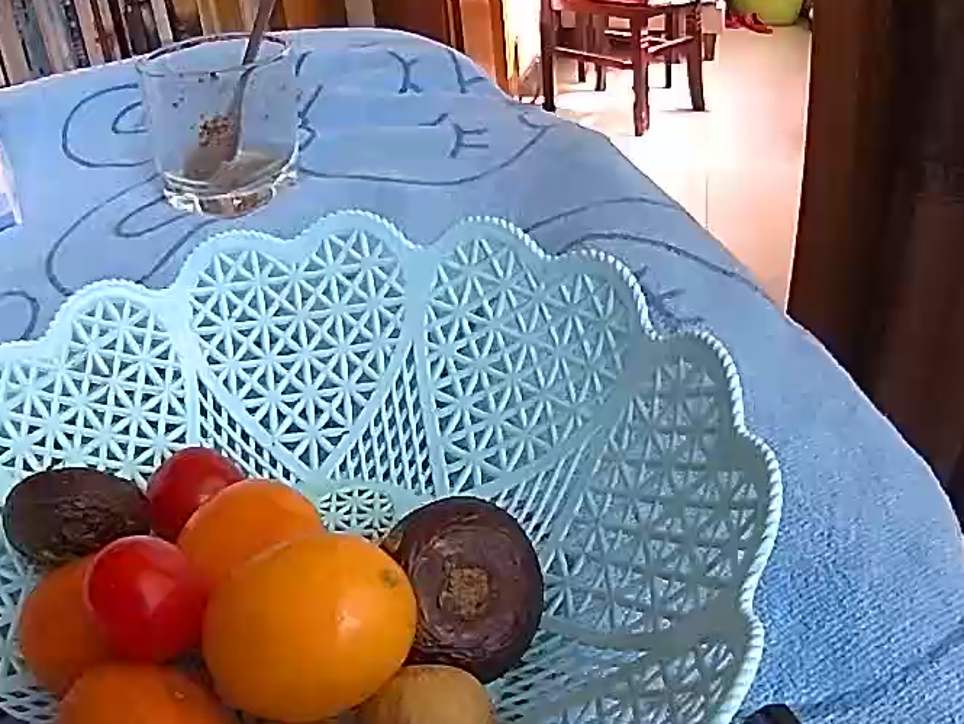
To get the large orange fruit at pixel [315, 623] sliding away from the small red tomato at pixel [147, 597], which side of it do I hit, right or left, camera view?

left

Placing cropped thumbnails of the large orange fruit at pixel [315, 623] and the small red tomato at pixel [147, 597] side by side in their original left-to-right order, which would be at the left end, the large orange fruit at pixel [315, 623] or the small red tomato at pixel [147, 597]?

the small red tomato

